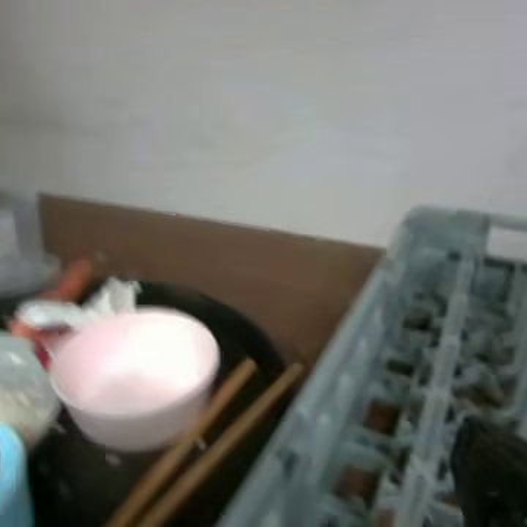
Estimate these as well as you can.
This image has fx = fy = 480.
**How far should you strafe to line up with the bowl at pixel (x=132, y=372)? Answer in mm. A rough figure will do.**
left by 73

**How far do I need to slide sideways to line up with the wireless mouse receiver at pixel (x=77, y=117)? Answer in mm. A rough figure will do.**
Not in the image

